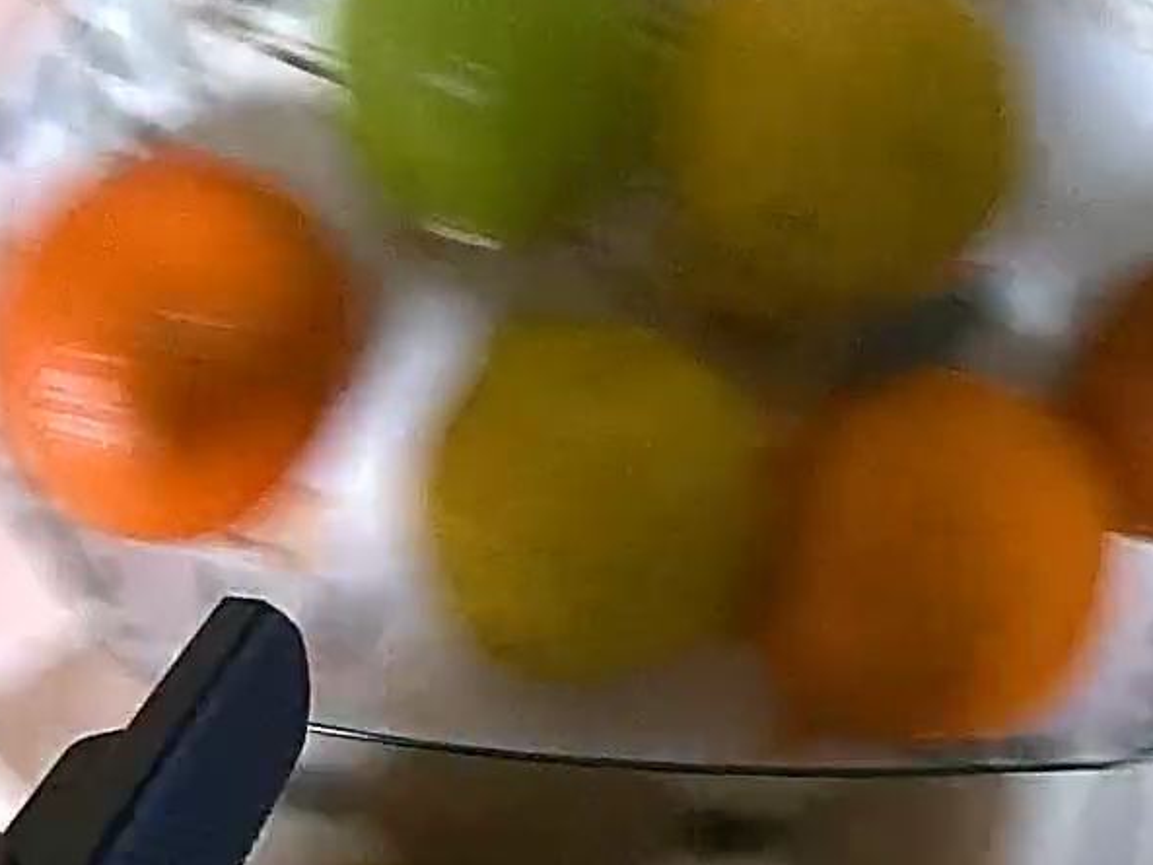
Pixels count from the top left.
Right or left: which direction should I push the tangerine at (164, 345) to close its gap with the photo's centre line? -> right
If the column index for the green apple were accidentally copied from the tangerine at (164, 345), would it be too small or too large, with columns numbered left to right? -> too small
